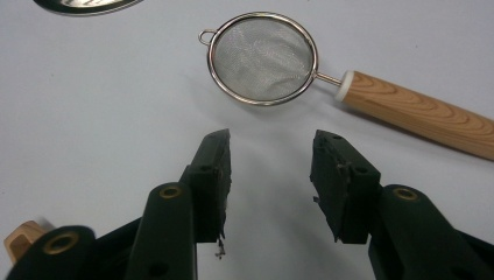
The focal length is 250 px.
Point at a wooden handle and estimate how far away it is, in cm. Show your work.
Pixel: (451, 125)
Opposite edges: (413, 131), (426, 95)
Size in pixels = √((426 − 413)² + (131 − 95)²) = 38 px
Real size ≈ 2.1 cm
Depth = focal length × real size ÷ size in pixels = 250 × 2.1 ÷ 38 = 13.8 cm
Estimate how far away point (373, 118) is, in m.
0.168
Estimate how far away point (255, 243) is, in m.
0.137
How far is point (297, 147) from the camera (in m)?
0.161
